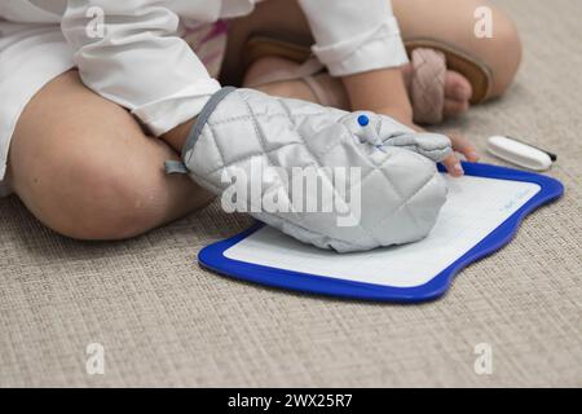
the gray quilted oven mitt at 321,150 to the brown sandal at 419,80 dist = 0.3 m
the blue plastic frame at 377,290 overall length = 0.3 m
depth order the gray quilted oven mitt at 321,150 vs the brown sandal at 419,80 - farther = The brown sandal
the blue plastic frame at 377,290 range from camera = 1.2 m
